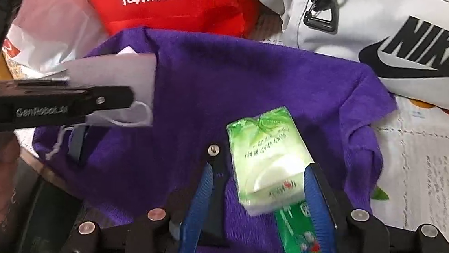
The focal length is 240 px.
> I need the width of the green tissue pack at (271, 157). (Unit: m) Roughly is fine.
About 0.05 metres.
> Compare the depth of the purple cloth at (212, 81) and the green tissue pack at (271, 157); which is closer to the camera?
The green tissue pack.
